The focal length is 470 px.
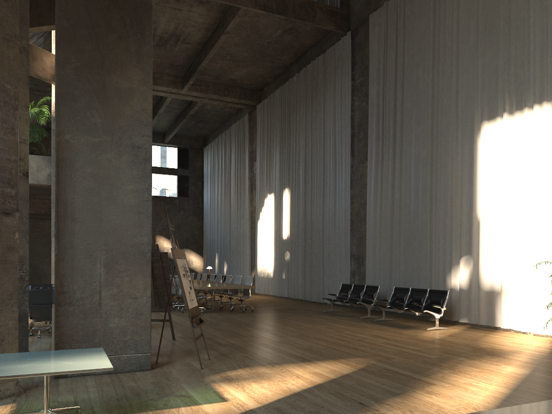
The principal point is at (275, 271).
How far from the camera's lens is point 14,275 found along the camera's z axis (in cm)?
476

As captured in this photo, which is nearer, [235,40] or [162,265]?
[162,265]

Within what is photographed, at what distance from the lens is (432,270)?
37.6 feet

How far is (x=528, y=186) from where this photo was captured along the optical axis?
9.20 meters

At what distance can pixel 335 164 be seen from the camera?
15.6 m

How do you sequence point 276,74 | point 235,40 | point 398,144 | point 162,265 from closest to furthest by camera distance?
point 162,265 < point 398,144 < point 235,40 < point 276,74

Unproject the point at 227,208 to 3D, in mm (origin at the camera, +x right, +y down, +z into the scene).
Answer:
(-2631, -3354, 25553)

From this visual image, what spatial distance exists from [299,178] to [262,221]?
3.67 metres

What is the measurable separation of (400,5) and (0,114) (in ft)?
37.6

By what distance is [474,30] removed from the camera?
34.1 feet

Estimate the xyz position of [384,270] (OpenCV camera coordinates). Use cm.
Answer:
(302, -1, 1319)

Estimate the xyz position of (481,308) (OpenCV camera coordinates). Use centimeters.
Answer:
(439, 80, 1013)

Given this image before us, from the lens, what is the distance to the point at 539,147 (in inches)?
353

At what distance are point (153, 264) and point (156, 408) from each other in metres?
4.01

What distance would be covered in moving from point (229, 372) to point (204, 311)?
783 centimetres

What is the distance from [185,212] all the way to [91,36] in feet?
80.8

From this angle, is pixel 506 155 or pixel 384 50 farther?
pixel 384 50

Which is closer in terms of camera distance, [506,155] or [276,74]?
[506,155]

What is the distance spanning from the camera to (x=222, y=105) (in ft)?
72.6

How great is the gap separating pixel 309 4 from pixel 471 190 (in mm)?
8287

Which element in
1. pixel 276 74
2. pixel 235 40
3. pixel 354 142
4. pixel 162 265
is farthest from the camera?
pixel 276 74

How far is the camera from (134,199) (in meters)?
5.80

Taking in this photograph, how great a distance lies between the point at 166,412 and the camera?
13.9 ft
